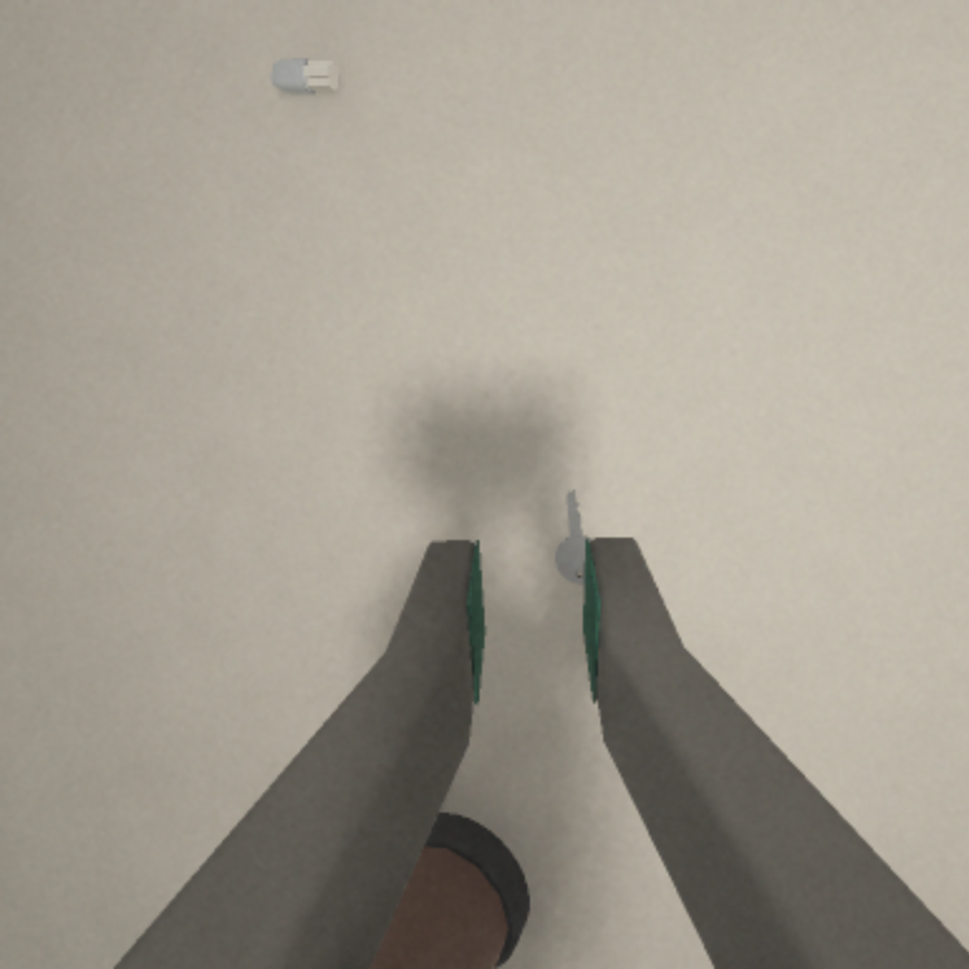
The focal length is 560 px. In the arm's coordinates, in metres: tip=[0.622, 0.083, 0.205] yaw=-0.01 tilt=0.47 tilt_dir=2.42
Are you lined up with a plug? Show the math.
Plug: at (304, 76)
Where the gripper would land: (654, 477)
Offset right in the picture ≈ -0.181 m
Offset up in the picture ≈ 0.205 m
Picture right, in the arm's axes = (cos(yaw), sin(yaw)) = (cos(-0.01), sin(-0.01)) = (1.000, -0.010)
Picture up, in the arm's axes = (-sin(yaw), cos(yaw)) = (0.010, 1.000)
Move = offset right * picture right + offset up * picture up = -0.181 * (1.000, -0.010) + 0.205 * (0.010, 1.000) = (-0.179, 0.207) m
Target = tip + move = (0.622, 0.083) + (-0.179, 0.207) = (0.443, 0.290) m
Length of the move = sqrt((-0.179)^2 + 0.207^2) = 0.274 m
Lined up (within 0.02 m)? 0.274 >= 0.02, so no
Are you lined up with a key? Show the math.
Key: at (574, 546)
Where the gripper would land: (654, 477)
Offset right in the picture ≈ -0.040 m
Offset up in the picture ≈ -0.036 m
Picture right, in the arm's axes = (cos(yaw), sin(yaw)) = (cos(-0.01), sin(-0.01)) = (1.000, -0.010)
Picture up, in the arm's axes = (-sin(yaw), cos(yaw)) = (0.010, 1.000)
Move = offset right * picture right + offset up * picture up = -0.040 * (1.000, -0.010) + (-0.036) * (0.010, 1.000) = (-0.040, -0.036) m
Target = tip + move = (0.622, 0.083) + (-0.040, -0.036) = (0.582, 0.047) m
Length of the move = sqrt((-0.040)^2 + (-0.036)^2) = 0.054 m
Lined up (within 0.02 m)? 0.054 >= 0.02, so no
